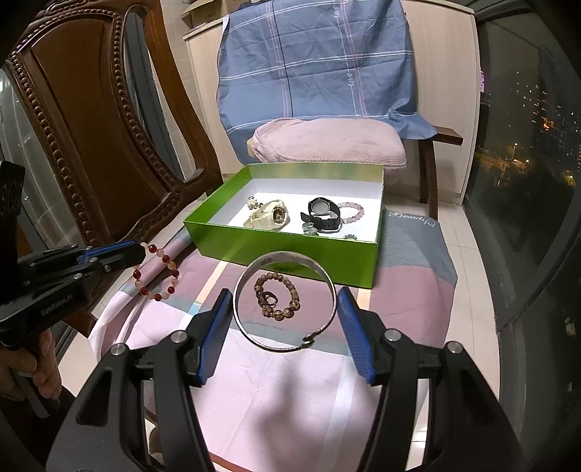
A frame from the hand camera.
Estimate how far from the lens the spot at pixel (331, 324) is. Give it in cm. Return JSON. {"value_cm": 22.7}
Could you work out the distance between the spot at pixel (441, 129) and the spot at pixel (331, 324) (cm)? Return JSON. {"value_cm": 93.9}
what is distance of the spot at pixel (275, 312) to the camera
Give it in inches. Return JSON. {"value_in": 9.6}
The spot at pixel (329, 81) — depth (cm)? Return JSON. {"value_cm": 81.7}
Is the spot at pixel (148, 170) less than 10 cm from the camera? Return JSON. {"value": false}
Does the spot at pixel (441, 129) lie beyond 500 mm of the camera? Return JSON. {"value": true}
